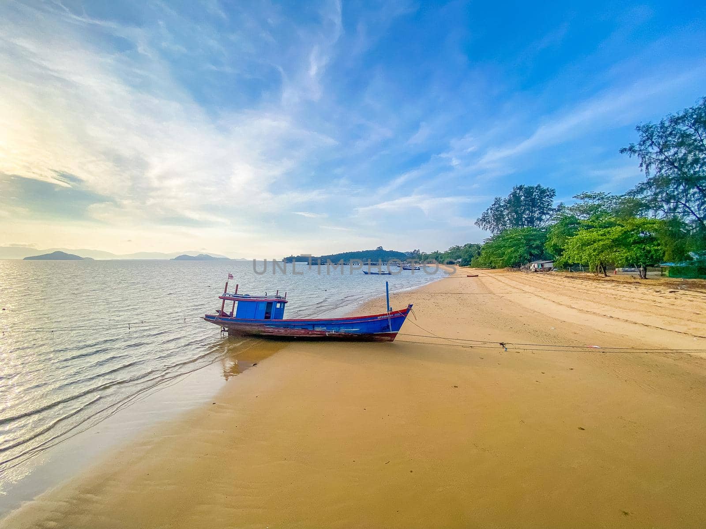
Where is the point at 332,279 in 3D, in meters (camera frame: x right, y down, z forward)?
(-4.88, 3.52, 64.25)

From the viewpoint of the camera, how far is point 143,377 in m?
9.35

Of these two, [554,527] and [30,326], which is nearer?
[554,527]

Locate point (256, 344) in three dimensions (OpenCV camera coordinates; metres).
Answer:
(-4.79, 3.96, 13.41)

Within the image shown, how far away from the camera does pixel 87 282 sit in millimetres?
43438

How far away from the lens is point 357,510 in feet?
12.2

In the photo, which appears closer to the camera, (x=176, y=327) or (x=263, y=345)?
(x=263, y=345)

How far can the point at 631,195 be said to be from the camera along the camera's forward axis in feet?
78.2

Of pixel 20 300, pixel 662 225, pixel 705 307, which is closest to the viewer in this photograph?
pixel 705 307

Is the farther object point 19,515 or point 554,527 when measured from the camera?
point 19,515

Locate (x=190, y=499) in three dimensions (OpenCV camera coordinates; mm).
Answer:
(-2494, 3604, 4141)

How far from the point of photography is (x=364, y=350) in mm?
11344

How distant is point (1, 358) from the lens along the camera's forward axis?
10789 millimetres

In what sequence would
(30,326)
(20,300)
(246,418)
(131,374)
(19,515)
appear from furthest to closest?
(20,300) → (30,326) → (131,374) → (246,418) → (19,515)

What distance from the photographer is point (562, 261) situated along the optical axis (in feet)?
125

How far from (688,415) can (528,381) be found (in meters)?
2.81

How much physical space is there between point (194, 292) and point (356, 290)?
21751 millimetres

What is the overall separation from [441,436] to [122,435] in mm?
7050

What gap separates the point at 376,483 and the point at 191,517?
267cm

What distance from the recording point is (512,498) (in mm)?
3770

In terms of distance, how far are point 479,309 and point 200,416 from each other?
56.4 feet

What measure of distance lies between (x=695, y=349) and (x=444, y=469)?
1077cm

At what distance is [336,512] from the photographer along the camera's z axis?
12.2ft
